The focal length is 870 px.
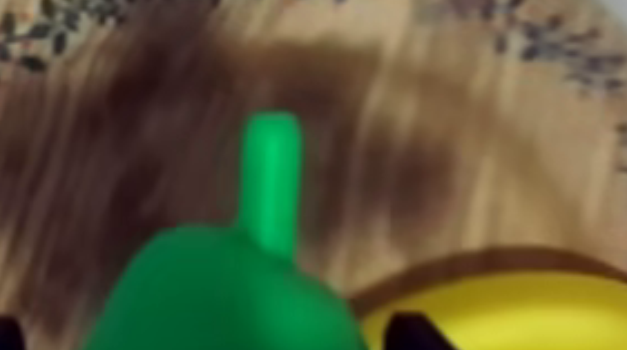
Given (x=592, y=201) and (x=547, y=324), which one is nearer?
(x=547, y=324)

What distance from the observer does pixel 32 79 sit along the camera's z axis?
0.256 meters

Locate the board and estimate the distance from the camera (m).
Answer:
(68,152), 0.263 m

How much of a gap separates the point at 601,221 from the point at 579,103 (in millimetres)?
39

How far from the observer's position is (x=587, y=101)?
0.263 m

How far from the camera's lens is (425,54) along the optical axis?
0.261 meters

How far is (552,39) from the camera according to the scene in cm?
25.9

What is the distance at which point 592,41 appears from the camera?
259 mm

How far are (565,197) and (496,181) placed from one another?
23 mm

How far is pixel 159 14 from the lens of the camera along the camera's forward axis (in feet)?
0.836

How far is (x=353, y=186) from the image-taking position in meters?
0.272

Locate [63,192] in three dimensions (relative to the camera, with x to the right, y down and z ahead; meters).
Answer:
(-0.078, 0.006, 0.265)

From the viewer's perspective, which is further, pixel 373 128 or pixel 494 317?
pixel 373 128

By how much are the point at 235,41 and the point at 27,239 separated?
0.092 meters

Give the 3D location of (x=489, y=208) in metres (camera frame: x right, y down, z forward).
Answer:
(0.056, 0.011, 0.274)

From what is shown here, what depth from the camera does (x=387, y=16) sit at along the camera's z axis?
0.846 feet

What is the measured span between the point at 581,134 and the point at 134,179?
0.141 meters
